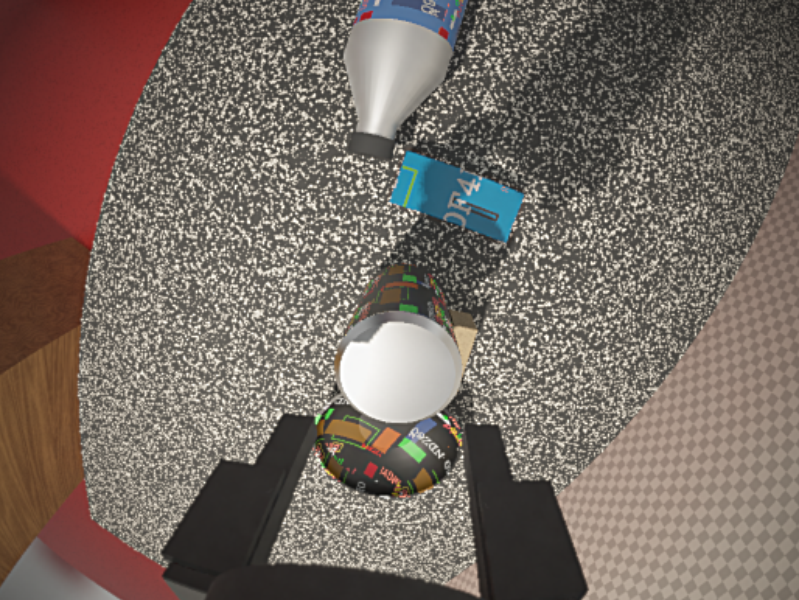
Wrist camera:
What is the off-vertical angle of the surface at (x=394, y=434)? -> Around 90°.
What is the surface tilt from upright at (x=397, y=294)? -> Around 0°.
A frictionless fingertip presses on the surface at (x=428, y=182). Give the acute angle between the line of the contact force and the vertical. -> Around 0°.
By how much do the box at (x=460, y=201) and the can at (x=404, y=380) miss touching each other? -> Around 0.041 m.
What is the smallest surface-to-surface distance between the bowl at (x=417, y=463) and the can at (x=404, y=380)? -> Around 0.023 m.
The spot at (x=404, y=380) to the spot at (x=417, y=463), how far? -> Around 0.193 m.
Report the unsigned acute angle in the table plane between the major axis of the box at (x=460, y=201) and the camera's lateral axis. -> Around 18°.
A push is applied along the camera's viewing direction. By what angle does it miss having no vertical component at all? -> Around 73°.
